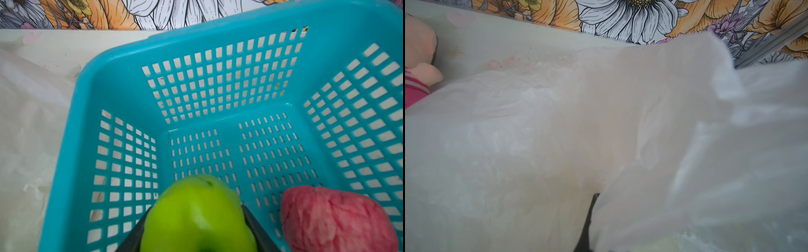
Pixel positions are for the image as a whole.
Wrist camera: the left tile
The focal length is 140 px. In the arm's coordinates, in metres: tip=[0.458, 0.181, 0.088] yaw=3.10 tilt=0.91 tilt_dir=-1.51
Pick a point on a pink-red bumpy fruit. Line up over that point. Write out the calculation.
Pink-red bumpy fruit: pixel (335, 220)
Where the gripper would land: (207, 208)
Error right in the image ≈ 0.095 m
Error up in the image ≈ -0.004 m
Image right, in the arm's axes = (cos(yaw), sin(yaw)) = (cos(3.10), sin(3.10)) = (-0.999, 0.042)
Image up, in the arm's axes = (-sin(yaw), cos(yaw)) = (-0.042, -0.999)
Move = error right * image right + error up * image up = 0.095 * (-0.999, 0.042) + (-0.004) * (-0.042, -0.999) = (-0.095, 0.008) m
New position = tip + move = (0.458, 0.181) + (-0.095, 0.008) = (0.363, 0.189) m
Distance to move = sqrt((-0.095)^2 + 0.008^2) = 0.095 m
Lined up before moving (within 0.02 m)? 0.095 >= 0.02, so no
